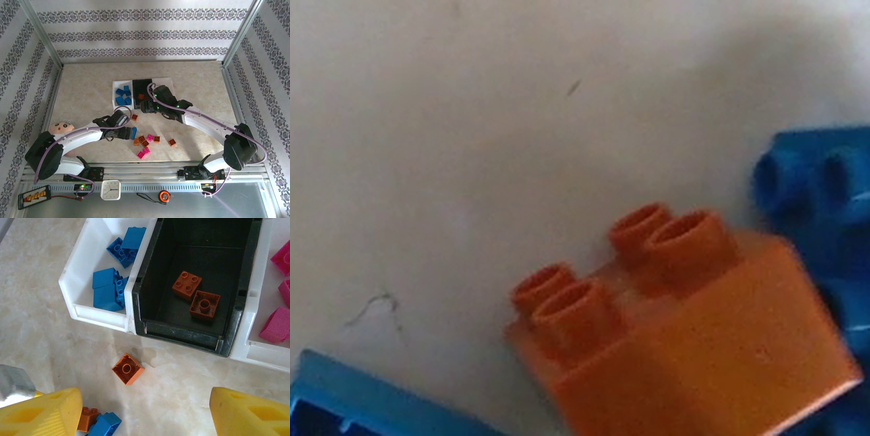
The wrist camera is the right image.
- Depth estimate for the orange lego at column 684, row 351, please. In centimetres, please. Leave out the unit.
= 9.4
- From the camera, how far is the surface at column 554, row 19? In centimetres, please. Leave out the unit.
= 11.9
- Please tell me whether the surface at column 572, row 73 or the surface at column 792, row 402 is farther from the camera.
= surface at column 572, row 73
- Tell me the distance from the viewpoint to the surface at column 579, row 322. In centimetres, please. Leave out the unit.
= 9.5
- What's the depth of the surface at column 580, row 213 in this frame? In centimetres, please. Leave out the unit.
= 12.2
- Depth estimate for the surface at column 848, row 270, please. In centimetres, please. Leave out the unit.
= 10.6
